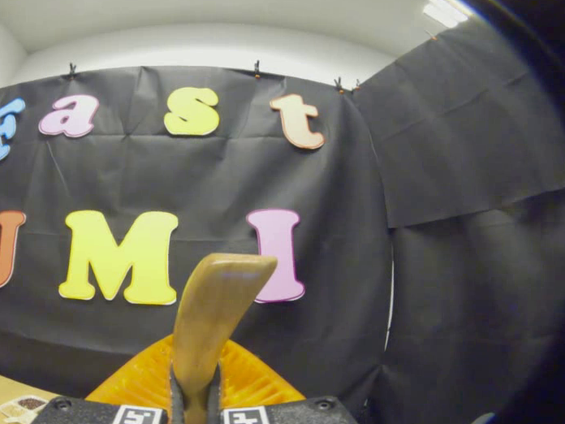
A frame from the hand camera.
Prompt: How far does the camera sit from the spot at (x=334, y=282), in meters?
Response: 0.812 m or so.

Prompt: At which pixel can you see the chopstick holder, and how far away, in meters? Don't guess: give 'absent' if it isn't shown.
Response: absent

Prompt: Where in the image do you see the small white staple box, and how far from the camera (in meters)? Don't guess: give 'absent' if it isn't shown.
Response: absent

Prompt: From where this photo was taken, how far away is the spot at (x=235, y=97), in meters?
Response: Maybe 0.968 m.

Prompt: Is a wooden spoon visible? Reply YES or NO.
Response: YES

